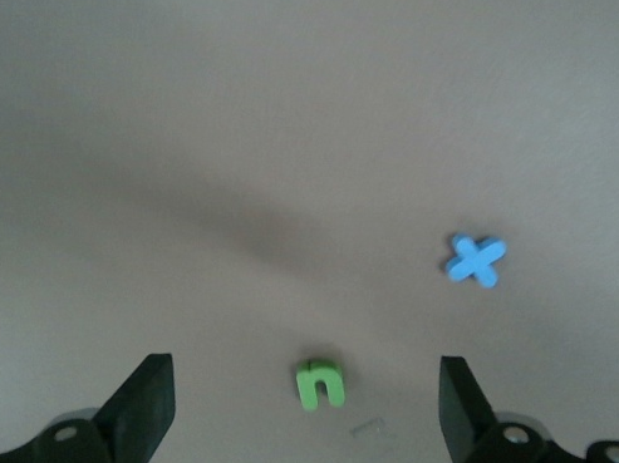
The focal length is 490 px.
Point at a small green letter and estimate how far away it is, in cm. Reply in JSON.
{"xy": [317, 372], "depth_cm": 25.2}
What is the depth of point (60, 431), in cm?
10.6
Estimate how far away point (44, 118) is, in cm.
22.5
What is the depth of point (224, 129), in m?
0.227
